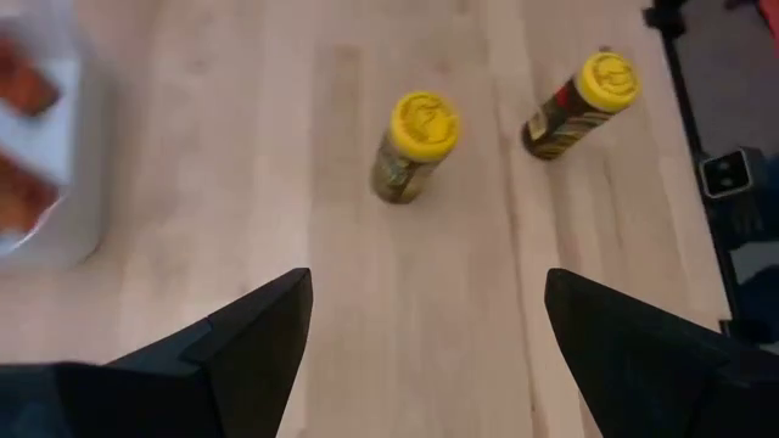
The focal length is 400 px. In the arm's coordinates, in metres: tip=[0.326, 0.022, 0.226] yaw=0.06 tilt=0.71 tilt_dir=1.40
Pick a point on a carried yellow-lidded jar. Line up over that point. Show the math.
Carried yellow-lidded jar: pixel (420, 135)
Going straight down, the gripper lands at: (353, 338)
Offset right in the picture ≈ 0.031 m
Offset up in the picture ≈ 0.123 m
Picture right, in the arm's axes = (cos(yaw), sin(yaw)) = (cos(0.06), sin(0.06)) = (0.998, 0.060)
Picture up, in the arm's axes = (-sin(yaw), cos(yaw)) = (-0.060, 0.998)
Move = offset right × picture right + offset up × picture up = 0.031 × (0.998, 0.060) + 0.123 × (-0.060, 0.998) = (0.024, 0.125) m
New position = tip + move = (0.326, 0.022) + (0.024, 0.125) = (0.350, 0.147) m
Distance to move = √(0.024² + 0.125²) = 0.127 m
Lined up to begin with (within 0.02 m)? 0.127 ≥ 0.02, so no
